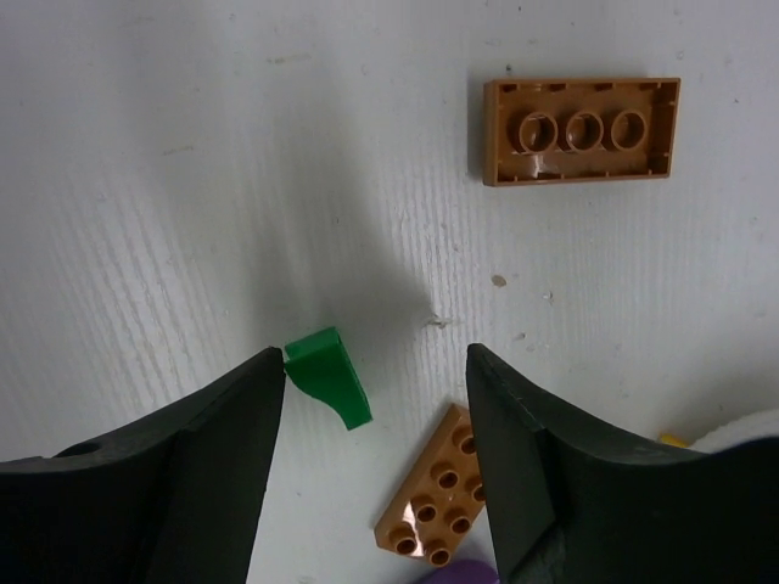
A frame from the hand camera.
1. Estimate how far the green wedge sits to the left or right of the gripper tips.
Left: 1.6 centimeters
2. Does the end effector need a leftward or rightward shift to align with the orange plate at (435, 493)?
Right
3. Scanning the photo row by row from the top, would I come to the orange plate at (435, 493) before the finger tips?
No
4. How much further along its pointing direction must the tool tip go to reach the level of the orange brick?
6.0 centimeters
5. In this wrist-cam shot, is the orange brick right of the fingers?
Yes
